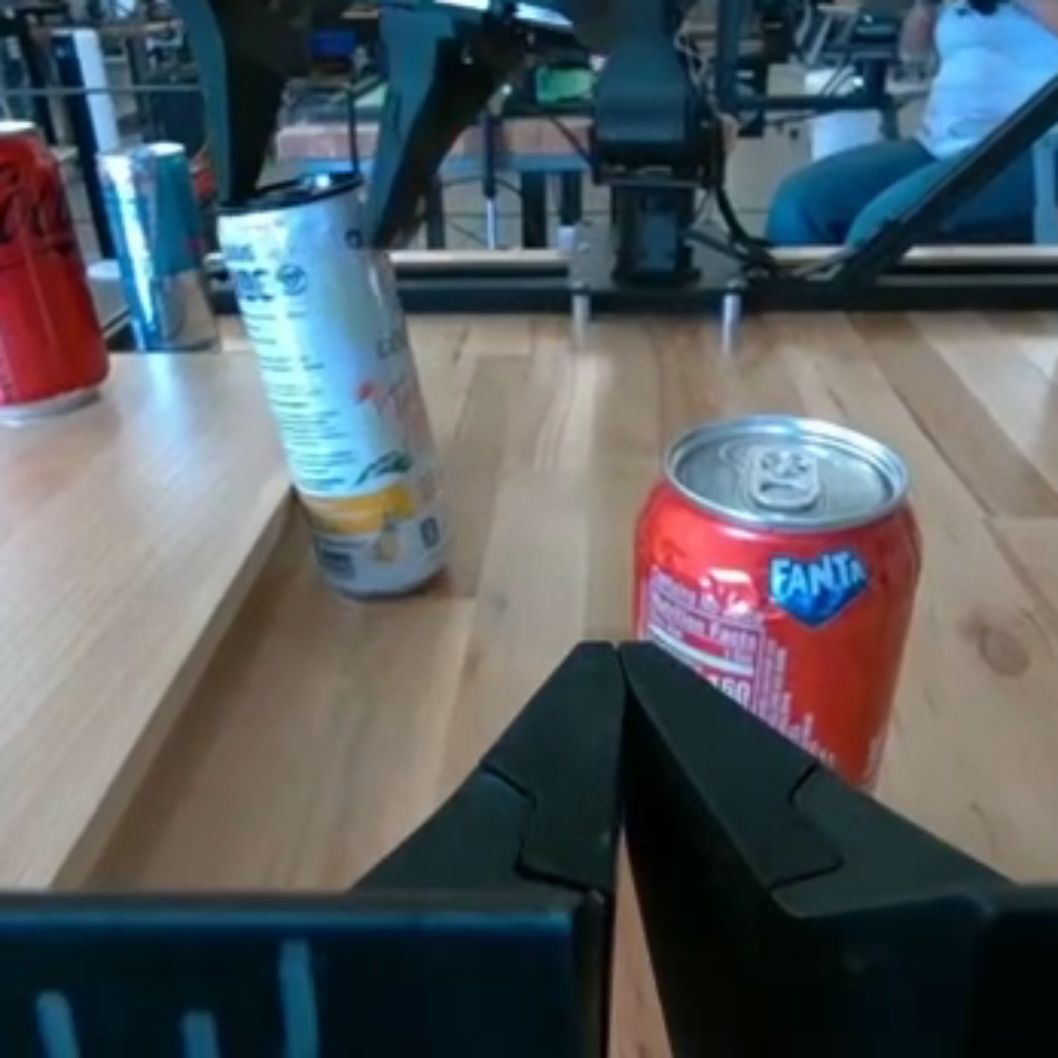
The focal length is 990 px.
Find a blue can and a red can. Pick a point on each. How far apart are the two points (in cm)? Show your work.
Blue can: at (141, 172), depth ≈ 58.6 cm
Red can: at (779, 522), depth ≈ 20.4 cm
Difference in the image plane ≈ 35.1 cm
Depth difference = 58.6 − 20.4 = 38.2 cm
Distance = √(difference in the image plane² + depth difference²) = √(35.1² + 38.2²) = 51.9 cm
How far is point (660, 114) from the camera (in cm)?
63.6
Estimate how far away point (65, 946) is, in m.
0.035
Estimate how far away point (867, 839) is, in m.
0.063
